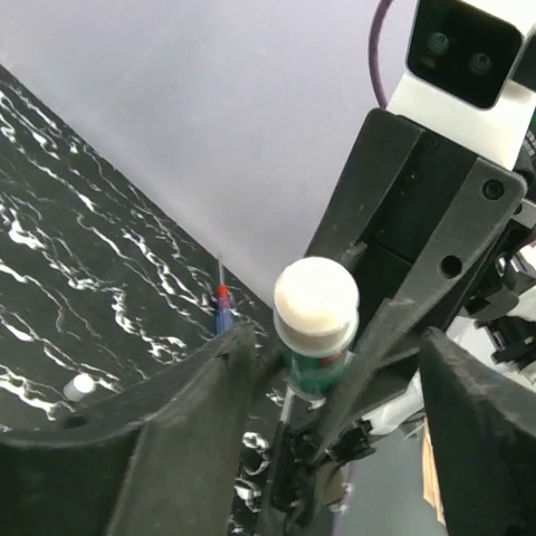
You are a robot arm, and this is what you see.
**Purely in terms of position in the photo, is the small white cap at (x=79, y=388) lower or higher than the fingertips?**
Lower

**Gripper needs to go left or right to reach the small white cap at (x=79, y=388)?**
left

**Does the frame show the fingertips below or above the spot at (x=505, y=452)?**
Above

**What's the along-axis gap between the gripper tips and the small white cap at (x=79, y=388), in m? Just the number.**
0.140

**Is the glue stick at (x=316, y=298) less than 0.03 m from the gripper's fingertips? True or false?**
False

